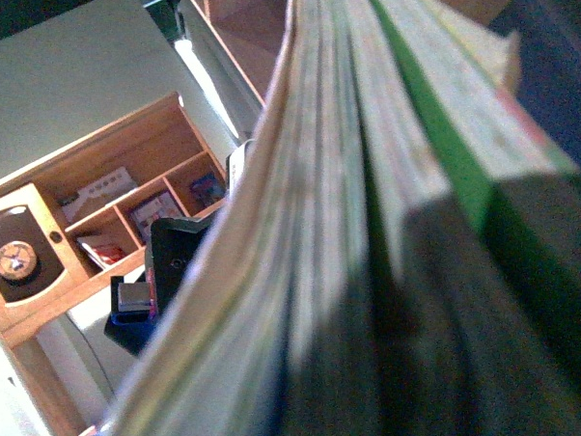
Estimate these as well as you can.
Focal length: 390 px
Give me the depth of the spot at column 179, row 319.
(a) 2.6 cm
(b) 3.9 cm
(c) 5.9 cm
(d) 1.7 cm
(c)
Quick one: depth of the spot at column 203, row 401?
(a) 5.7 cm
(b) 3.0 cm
(a)
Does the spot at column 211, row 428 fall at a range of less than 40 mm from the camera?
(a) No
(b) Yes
(a)
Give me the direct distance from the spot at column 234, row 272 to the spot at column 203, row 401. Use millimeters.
20 mm
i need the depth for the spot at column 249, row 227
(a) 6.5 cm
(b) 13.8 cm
(a)
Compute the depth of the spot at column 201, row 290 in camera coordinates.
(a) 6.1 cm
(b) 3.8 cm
(a)
